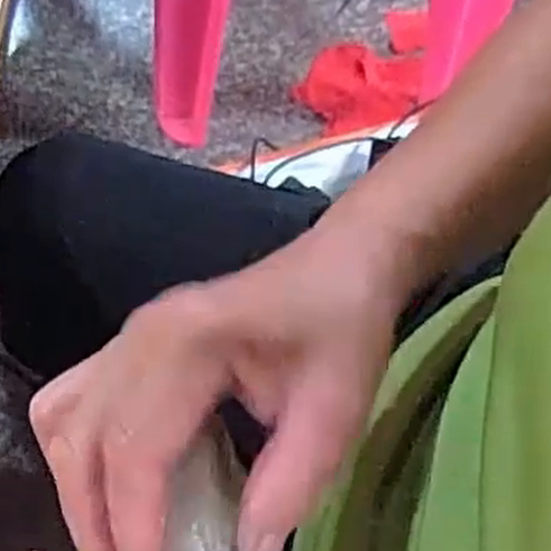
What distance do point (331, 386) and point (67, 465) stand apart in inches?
3.32

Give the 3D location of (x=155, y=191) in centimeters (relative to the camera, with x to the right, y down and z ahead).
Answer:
(-7.8, -5.4, 55.9)

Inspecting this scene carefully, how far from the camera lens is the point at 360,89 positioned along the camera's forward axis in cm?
114.1

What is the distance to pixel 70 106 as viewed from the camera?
1089mm

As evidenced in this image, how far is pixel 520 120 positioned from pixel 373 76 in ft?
2.745

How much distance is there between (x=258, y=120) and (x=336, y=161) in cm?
29.3

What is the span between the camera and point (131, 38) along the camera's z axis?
44.88 inches

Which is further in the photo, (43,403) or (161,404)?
(43,403)

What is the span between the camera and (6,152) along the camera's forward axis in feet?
3.448

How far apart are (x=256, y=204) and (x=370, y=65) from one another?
0.641 metres

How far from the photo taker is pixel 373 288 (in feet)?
0.920

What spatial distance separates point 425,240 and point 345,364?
0.061 meters

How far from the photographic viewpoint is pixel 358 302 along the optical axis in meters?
0.275

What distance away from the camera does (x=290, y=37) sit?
1.175 metres

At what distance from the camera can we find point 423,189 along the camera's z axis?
32.0 centimetres

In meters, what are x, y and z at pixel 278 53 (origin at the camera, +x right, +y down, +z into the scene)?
(0.000, -0.284, 1.159)

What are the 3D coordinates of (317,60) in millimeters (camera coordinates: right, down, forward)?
(49, -273, 1158)

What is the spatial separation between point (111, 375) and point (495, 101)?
0.184 metres

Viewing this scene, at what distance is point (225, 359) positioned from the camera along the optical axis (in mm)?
247
